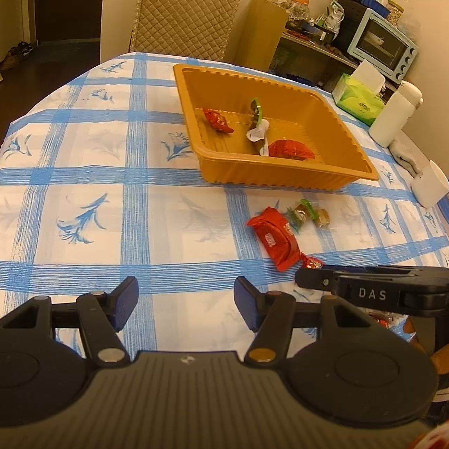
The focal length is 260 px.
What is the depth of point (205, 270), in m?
0.239
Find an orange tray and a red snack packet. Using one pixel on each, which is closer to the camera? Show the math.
Orange tray: pixel (296, 113), depth ≈ 41.1 cm
Red snack packet: pixel (273, 229), depth ≈ 25.0 cm
Compare the depths: 25.0 < 41.1
Closer to the camera: red snack packet
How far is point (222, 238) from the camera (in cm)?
26.2
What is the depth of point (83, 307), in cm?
8.5
